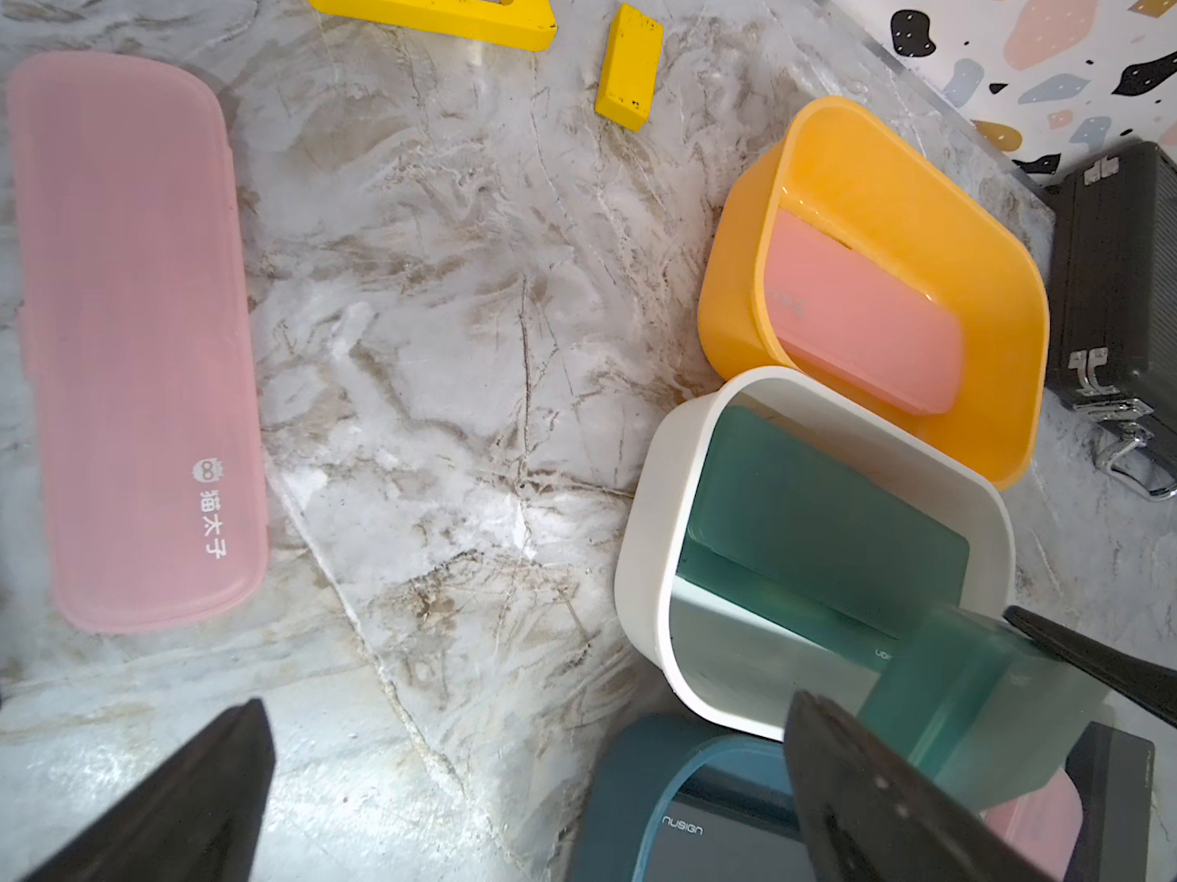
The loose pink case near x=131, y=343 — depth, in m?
About 0.214 m.
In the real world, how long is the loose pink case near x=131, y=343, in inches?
Around 8.6 in long.
